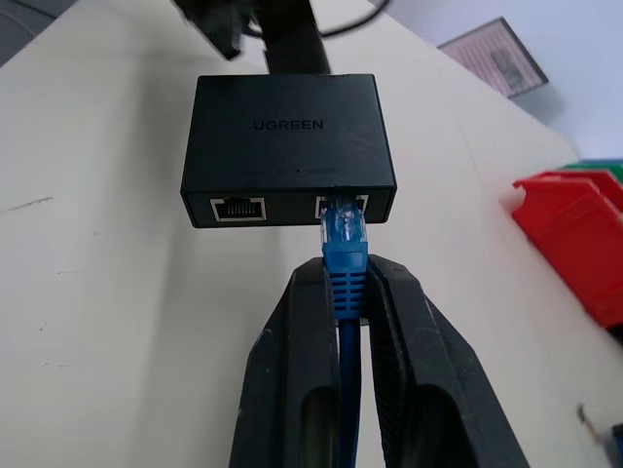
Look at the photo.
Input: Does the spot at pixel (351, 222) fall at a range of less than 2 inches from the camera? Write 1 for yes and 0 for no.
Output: 0
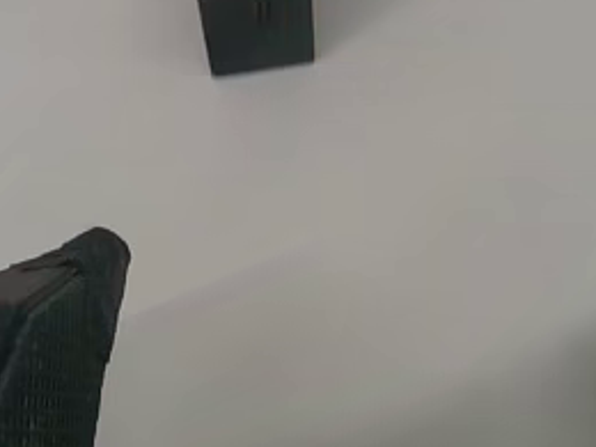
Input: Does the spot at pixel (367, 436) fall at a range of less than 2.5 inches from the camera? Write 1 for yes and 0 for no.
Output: 0
